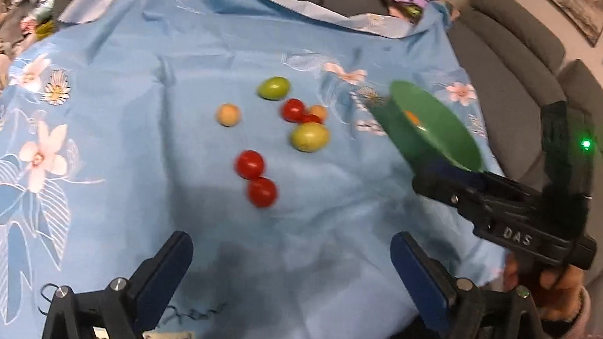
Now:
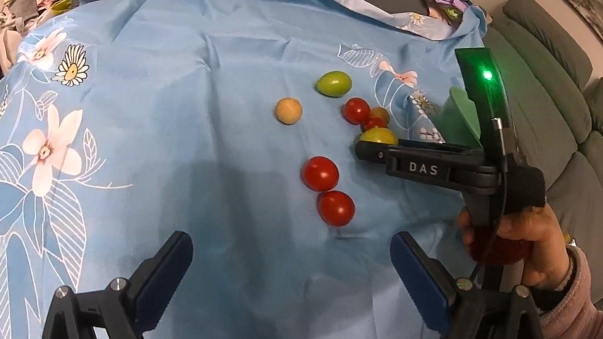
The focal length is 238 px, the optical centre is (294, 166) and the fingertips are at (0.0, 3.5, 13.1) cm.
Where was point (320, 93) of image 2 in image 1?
[262, 97]
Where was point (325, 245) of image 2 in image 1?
[250, 222]
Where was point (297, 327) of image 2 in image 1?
[218, 285]
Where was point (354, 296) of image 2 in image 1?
[272, 263]
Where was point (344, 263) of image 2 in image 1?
[266, 237]
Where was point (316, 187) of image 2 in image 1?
[245, 176]
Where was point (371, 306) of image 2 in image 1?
[287, 273]
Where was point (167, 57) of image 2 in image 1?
[131, 78]
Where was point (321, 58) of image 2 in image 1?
[266, 66]
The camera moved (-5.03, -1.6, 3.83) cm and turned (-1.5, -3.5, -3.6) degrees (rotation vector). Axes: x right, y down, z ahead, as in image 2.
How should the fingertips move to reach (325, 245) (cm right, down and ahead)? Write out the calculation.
Same point in image 1: (250, 222)
Lens distortion: small
Without the rotation = (250, 222) rotated by (1.5, 3.5, 3.6) degrees = (262, 213)
Shift in x = 262 - 325 = -63 px
Pixels from centre = 262 - 294 = -32 px
Depth = (focal length * move right - pixels from centre * move ahead) / shift = (238 * (-5.03) - (-32) * 3.83) / (-63) = (-1197.14 - (-122.56)) / (-63) = -1074.58 / (-63) = 17.1 cm
Right of the camera ≈ 2.4 cm
Down from the camera ≈ 5.9 cm
From the fingertips = (right, down, depth) - fingertips = (2.4, 5.9, 17.1) - (0.0, 3.5, 13.1) = (2.4, 2.4, 4.0) cm
Would closing now pinch that exact spot? no
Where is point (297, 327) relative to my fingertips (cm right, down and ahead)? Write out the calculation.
Same point in image 1: (218, 285)
Lens distortion: too large to triangulate
Estimated depth ≈ 11.3 cm
Right of the camera ≈ 0.1 cm
Down from the camera ≈ 9.2 cm
From the fingertips = (right, down, depth) - fingertips = (0.1, 9.2, 11.3) - (0.0, 3.5, 13.1) = (0.1, 5.7, -1.8) cm
Would closing now pinch that exact spot? no
